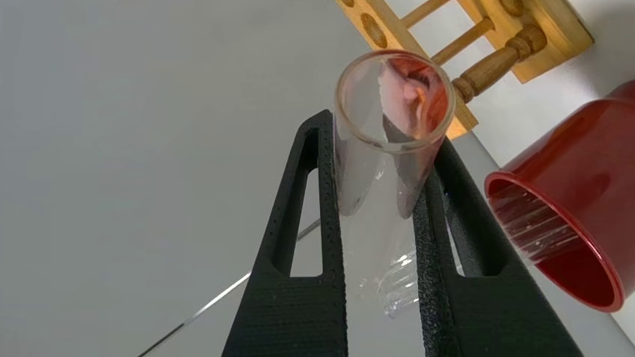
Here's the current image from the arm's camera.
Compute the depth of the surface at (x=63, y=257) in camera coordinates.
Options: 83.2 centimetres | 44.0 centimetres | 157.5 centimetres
44.0 centimetres
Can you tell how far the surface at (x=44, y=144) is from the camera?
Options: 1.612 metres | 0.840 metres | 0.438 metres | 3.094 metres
0.438 metres
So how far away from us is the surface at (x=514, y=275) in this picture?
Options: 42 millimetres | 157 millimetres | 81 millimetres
81 millimetres
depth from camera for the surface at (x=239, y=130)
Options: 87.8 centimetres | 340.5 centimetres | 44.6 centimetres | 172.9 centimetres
44.6 centimetres
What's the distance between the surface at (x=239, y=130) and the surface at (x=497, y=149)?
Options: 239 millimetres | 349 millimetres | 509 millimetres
239 millimetres
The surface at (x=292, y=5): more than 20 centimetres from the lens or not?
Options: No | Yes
Yes
